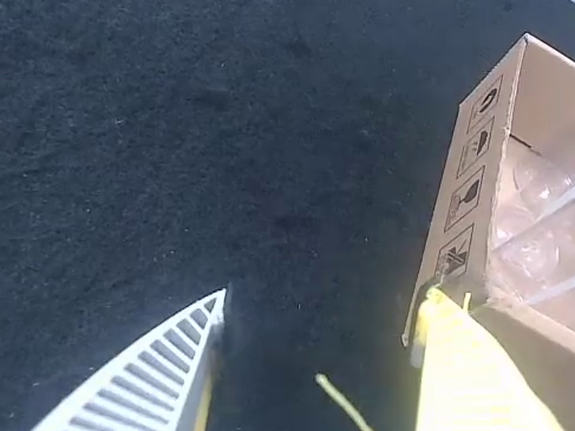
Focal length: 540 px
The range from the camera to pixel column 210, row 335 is 11.1 centimetres.
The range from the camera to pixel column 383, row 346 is 20.7 centimetres.
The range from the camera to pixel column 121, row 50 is 23.4 centimetres.
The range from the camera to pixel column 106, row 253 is 18.9 centimetres.
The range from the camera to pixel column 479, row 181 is 21.2 centimetres.
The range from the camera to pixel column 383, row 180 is 24.7 centimetres.
